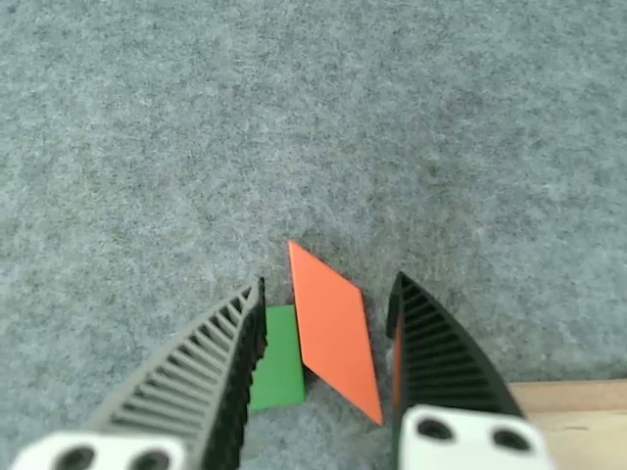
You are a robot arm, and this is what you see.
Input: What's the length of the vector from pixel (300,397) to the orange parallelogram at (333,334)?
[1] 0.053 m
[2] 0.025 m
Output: 2
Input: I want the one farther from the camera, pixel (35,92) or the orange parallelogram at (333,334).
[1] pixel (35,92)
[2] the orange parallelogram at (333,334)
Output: 1
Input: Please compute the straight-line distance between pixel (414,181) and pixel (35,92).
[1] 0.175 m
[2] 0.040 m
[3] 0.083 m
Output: 1
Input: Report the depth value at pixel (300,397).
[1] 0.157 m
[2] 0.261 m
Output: 1
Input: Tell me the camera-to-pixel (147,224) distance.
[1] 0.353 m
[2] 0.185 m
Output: 2
